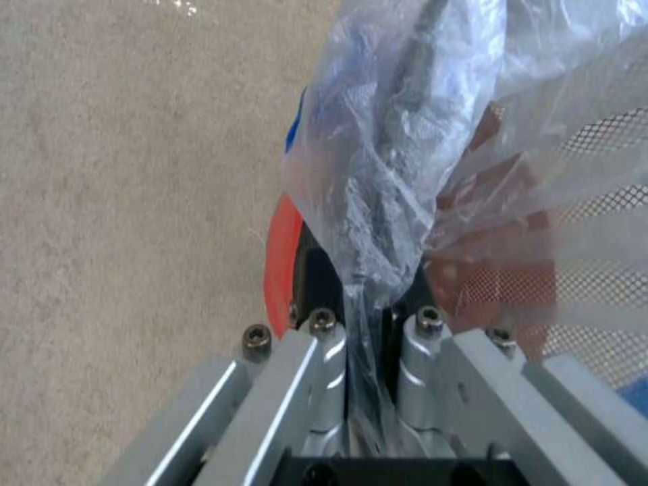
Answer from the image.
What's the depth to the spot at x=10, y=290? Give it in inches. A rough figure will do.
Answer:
Roughly 14in.
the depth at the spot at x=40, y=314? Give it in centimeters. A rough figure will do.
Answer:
It's roughly 36cm from the lens.
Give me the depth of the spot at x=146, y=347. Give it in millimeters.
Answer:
Approximately 393mm.
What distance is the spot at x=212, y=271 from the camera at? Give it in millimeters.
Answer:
Its depth is about 417mm.
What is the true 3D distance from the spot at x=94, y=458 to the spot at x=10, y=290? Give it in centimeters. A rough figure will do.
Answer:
My estimate is 17cm.
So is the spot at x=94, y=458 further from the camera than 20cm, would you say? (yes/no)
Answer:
yes
